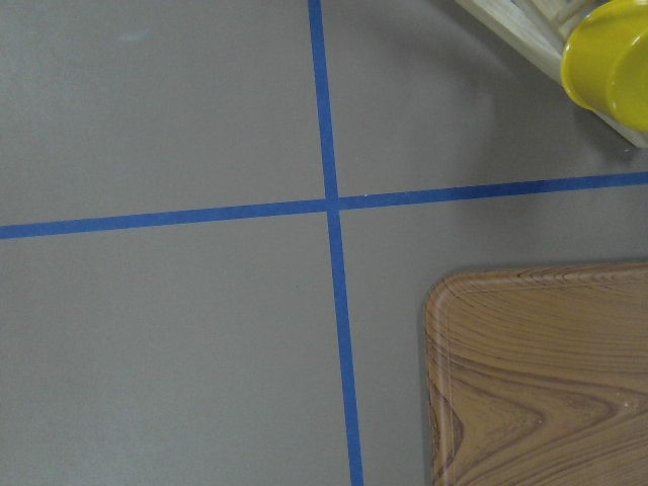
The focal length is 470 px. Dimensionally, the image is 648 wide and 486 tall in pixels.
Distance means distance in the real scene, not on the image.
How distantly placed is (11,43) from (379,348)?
36.9 cm

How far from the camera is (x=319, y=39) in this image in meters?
0.36

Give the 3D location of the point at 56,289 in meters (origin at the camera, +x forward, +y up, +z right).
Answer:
(0.363, -0.034, -0.207)

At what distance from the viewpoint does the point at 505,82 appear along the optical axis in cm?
37.1

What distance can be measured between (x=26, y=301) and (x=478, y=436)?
363mm

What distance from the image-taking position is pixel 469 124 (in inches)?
14.59

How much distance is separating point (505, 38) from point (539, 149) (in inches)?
3.54

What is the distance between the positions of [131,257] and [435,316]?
0.785ft

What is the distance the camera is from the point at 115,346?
365 millimetres

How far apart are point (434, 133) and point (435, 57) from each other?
0.195ft

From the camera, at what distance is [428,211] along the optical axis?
14.61 inches

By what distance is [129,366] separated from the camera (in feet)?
1.20

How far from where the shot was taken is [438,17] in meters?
0.37

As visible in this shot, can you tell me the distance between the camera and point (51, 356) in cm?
36.4

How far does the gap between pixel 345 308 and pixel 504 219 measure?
0.14 m

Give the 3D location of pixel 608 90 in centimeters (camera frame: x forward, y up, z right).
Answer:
(28.1, 9.3, 17.0)

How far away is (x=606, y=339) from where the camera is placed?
0.36 meters

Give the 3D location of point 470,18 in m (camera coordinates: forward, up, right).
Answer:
(0.369, 0.178, 0.115)
